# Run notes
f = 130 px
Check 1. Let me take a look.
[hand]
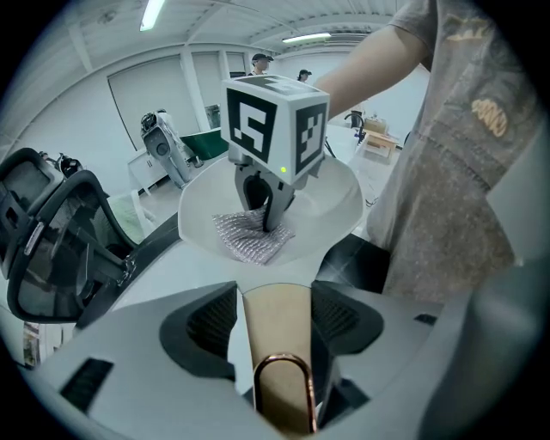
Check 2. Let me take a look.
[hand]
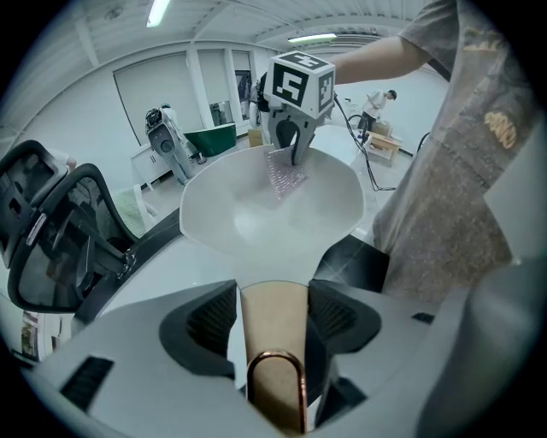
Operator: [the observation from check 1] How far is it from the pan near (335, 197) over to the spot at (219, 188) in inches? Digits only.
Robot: 9.8
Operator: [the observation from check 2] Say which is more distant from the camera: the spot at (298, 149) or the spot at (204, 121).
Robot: spot at (204, 121)
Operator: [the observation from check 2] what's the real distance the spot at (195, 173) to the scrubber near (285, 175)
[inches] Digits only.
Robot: 101.0
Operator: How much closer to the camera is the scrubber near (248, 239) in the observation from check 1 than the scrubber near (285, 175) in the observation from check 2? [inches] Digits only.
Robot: 3.2
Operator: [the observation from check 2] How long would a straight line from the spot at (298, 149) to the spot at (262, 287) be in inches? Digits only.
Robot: 9.9
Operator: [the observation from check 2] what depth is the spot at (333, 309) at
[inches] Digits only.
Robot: 2.9
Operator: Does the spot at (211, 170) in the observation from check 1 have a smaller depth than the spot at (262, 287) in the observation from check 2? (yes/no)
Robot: No.
